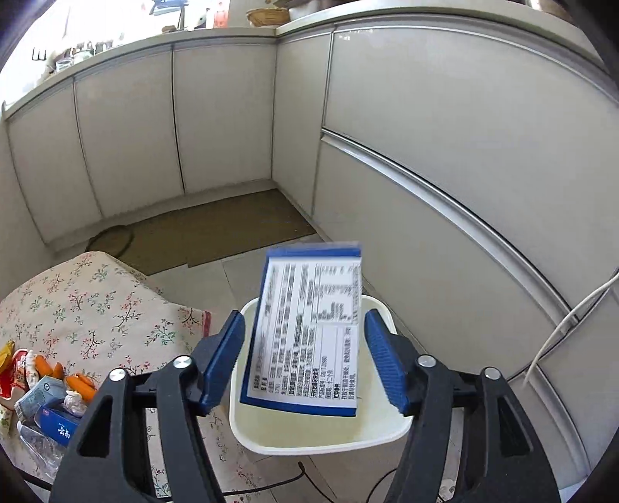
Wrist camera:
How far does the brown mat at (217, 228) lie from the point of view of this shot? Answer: 87.4 centimeters
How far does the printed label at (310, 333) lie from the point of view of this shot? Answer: 10.7 centimeters
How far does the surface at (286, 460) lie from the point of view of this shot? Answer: 35.0 centimeters
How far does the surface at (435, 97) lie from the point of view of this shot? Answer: 28.3 centimeters
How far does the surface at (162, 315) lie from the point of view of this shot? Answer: 30.3 centimeters
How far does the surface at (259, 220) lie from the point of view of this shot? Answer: 93.4 centimeters
